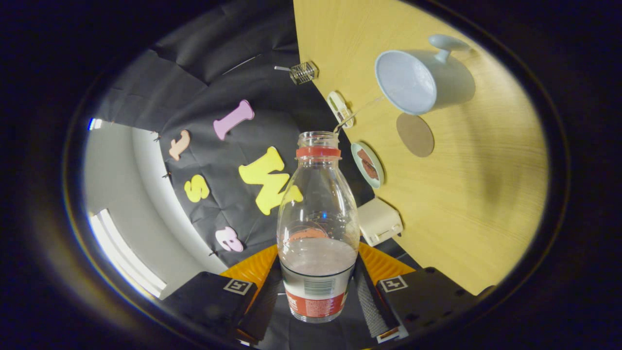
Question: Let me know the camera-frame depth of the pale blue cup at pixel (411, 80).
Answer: 8.3 centimetres

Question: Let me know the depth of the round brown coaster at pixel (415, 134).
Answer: 26.5 centimetres

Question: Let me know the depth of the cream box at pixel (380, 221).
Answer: 51.6 centimetres

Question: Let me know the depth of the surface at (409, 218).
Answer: 49.0 centimetres

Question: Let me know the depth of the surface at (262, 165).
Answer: 84.7 centimetres

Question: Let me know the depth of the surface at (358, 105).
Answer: 42.5 centimetres

